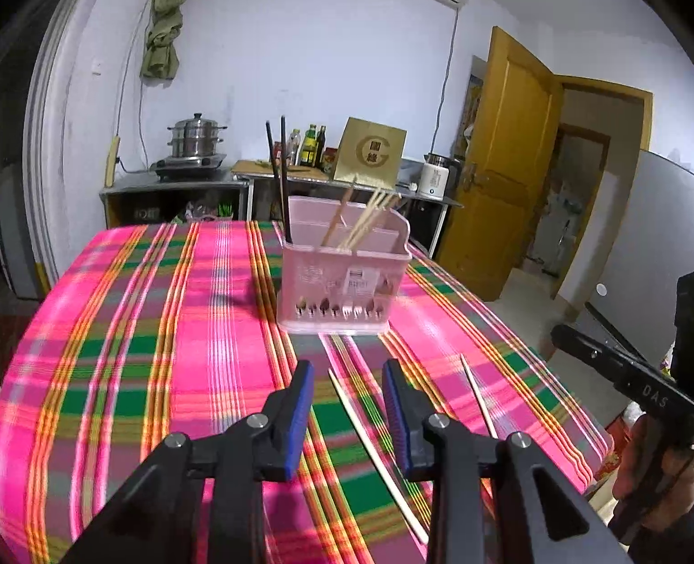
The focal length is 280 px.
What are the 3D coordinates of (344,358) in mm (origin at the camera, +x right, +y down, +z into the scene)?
(-3, 85, 305)

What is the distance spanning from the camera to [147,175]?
41.26 inches

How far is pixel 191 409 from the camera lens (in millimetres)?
203

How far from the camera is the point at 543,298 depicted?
2466 millimetres

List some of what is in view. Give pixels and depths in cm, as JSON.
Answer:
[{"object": "yellow door", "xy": [504, 166], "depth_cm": 145.2}, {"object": "gold box", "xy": [371, 154], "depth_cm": 117.4}, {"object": "plaid tablecloth", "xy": [169, 347], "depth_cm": 25.7}, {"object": "kettle", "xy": [436, 181], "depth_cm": 131.4}, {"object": "steamer pot", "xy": [196, 136], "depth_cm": 102.0}, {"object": "pink utensil basket", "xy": [346, 283], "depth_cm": 31.1}]

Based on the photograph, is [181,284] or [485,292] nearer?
[181,284]

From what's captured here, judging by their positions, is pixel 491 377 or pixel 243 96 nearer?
pixel 491 377

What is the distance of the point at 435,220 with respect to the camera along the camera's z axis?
1532 mm

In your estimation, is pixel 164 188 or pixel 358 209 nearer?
pixel 358 209

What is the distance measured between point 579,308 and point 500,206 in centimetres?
177.0

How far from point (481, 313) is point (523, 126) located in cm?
165.2

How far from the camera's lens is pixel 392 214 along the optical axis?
0.364 m

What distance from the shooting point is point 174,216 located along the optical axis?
1147 mm

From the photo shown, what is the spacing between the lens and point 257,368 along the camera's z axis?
0.266 m

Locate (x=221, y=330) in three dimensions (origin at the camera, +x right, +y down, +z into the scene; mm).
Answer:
(-148, 55, 301)

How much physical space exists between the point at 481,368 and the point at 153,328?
1.374 ft

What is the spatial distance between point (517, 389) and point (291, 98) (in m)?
1.646

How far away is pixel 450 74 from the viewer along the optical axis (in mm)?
1390
